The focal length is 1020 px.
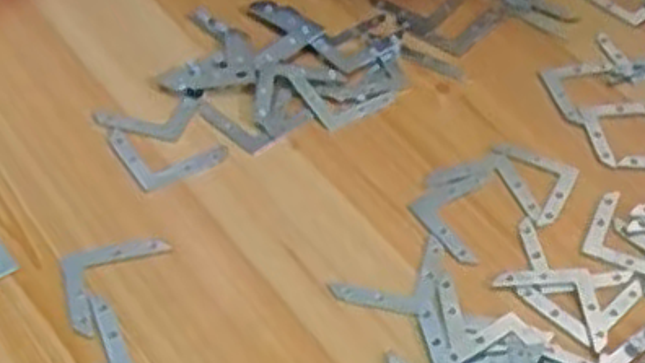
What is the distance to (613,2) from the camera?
58.5 centimetres

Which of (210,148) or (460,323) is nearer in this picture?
(460,323)

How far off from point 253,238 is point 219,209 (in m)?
0.03

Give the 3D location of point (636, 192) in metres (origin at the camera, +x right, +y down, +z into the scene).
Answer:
(0.146, 0.005, 0.462)

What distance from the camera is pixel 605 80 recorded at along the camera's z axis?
529mm

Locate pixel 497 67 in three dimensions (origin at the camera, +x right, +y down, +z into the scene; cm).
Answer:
(9.3, -6.0, 53.6)

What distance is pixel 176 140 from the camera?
49.1 cm

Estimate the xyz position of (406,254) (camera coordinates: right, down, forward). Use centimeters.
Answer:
(3.6, 3.2, 43.5)

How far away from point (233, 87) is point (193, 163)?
56mm

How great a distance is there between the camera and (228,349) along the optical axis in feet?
1.31

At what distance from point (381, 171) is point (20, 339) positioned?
17.2 centimetres

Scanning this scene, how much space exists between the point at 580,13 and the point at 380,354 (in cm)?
27.4

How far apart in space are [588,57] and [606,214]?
0.13m

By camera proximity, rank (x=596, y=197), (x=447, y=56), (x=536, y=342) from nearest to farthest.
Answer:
(x=536, y=342) → (x=596, y=197) → (x=447, y=56)

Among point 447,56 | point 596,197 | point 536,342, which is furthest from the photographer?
point 447,56

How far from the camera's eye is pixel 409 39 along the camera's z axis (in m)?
0.55

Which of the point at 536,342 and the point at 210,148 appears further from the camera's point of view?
the point at 210,148

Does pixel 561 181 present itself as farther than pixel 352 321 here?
Yes

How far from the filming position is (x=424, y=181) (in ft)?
1.54

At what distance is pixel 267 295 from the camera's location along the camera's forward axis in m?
0.41

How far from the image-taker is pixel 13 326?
0.41m

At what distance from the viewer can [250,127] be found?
49.8 cm

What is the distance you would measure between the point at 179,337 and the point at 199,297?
2.2 centimetres
